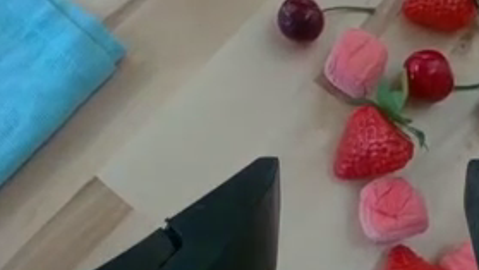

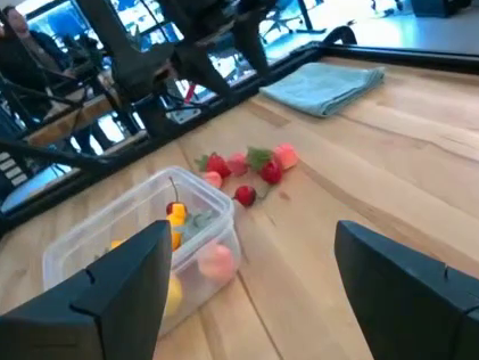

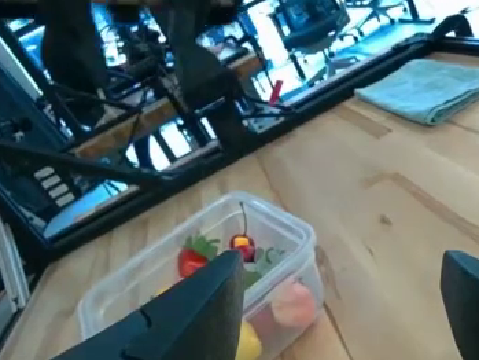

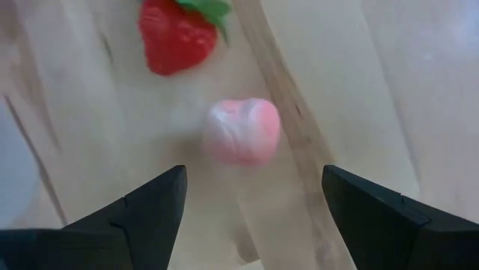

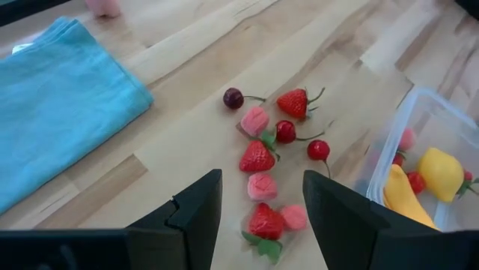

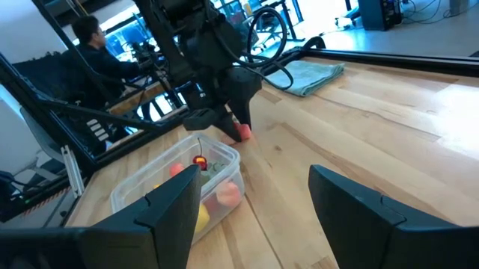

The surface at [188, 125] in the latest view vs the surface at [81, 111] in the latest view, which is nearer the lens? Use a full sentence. Between the surface at [188, 125] in the latest view and the surface at [81, 111] in the latest view, the one that comes first in depth is the surface at [188, 125] in the latest view.
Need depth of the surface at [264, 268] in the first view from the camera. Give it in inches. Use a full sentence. The camera sees the surface at [264, 268] in the first view at a depth of 3.7 inches.
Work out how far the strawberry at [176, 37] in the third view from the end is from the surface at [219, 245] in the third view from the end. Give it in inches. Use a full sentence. The strawberry at [176, 37] in the third view from the end and the surface at [219, 245] in the third view from the end are 4.0 inches apart.
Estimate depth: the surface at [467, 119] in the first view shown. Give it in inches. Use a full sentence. The range from the camera to the surface at [467, 119] in the first view shown is 10.3 inches.
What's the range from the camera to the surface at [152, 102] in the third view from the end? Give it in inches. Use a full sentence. The camera is separated from the surface at [152, 102] in the third view from the end by 4.7 inches.
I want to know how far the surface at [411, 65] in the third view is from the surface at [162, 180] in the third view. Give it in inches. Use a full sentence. The distance from the surface at [411, 65] in the third view to the surface at [162, 180] in the third view is 17.3 inches.
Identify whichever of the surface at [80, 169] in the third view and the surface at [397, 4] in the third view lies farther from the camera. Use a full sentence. For the surface at [80, 169] in the third view versus the surface at [397, 4] in the third view, the deeper object is the surface at [397, 4] in the third view.
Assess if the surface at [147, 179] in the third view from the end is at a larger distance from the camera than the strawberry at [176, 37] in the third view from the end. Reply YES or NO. YES
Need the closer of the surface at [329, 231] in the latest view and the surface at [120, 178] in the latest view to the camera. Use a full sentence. In the depth comparison of the surface at [329, 231] in the latest view and the surface at [120, 178] in the latest view, the closer one is the surface at [329, 231] in the latest view.
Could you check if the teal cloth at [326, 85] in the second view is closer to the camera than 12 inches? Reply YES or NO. NO
